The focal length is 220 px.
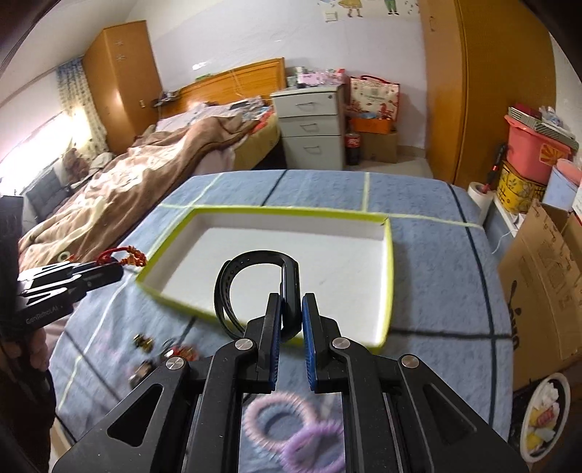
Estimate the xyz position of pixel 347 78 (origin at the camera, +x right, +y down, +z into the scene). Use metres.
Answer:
(0.405, -1.150, 1.200)

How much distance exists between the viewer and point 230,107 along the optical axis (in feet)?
4.676

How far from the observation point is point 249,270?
0.253 metres

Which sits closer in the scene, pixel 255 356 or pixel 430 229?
pixel 255 356

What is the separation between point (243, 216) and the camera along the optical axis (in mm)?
302

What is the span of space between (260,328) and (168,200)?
1.469ft

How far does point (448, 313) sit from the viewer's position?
6.68 inches

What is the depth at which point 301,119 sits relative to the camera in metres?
1.197

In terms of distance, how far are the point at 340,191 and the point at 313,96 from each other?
1.048 m

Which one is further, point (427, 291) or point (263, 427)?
point (427, 291)

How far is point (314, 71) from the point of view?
4.291 feet

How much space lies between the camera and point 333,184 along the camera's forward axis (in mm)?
356

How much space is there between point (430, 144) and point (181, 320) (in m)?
1.620

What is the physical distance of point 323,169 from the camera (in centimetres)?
140.6

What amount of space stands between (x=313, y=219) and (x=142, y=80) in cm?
256.3

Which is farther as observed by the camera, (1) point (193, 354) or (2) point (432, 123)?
(2) point (432, 123)

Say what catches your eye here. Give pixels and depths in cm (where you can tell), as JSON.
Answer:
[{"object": "black wristband", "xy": [251, 282], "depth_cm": 24.1}, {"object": "red charm", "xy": [124, 256]}]

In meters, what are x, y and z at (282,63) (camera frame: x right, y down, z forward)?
(-0.055, -1.333, 1.257)
